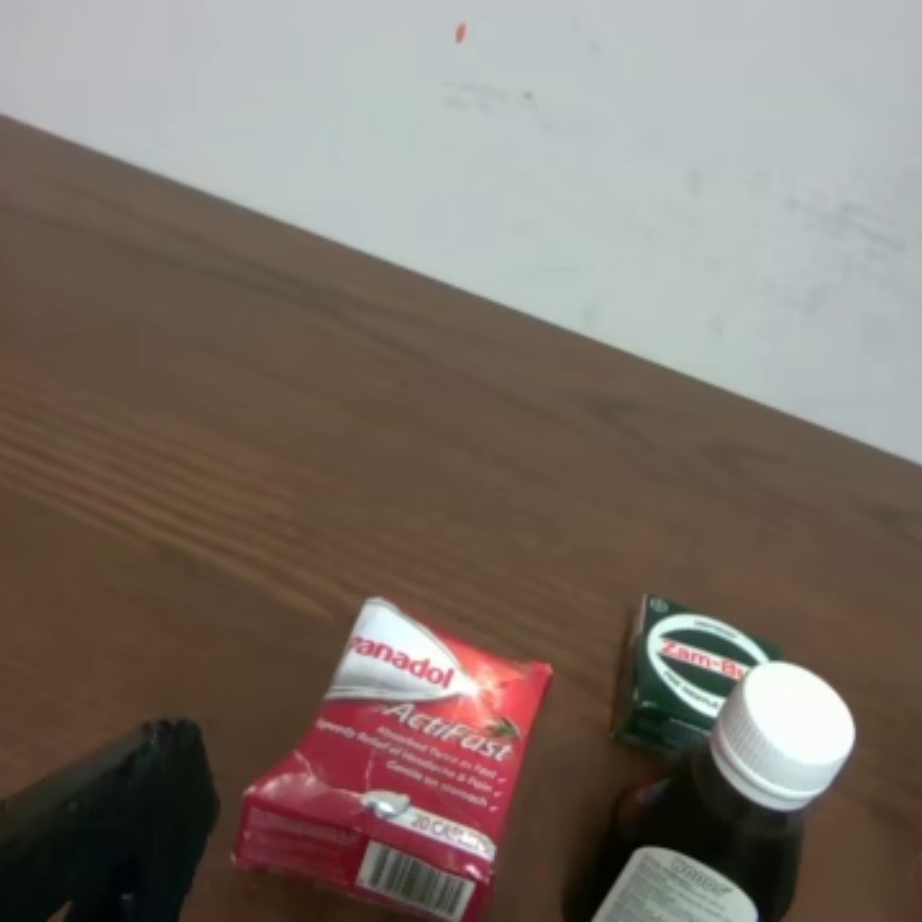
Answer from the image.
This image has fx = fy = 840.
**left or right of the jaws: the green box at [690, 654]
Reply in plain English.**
To reach the green box at [690, 654], the hand has to go right.

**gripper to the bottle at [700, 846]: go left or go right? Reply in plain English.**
The side of the gripper that the bottle at [700, 846] is on is the right.

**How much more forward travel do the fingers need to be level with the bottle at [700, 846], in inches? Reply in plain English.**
Looking down the gripper's axis, the fingertips are behind the bottle at [700, 846] by 2.8 in.

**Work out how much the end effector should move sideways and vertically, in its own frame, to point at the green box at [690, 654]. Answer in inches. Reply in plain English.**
The sideways and vertical offset from the gripper's axis to the green box at [690, 654] is 1.7 in to the right and 5.7 in down.

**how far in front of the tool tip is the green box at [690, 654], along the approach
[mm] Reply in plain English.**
Only counting the approach direction, the green box at [690, 654] is forward of the fingertip plane by 196 mm.

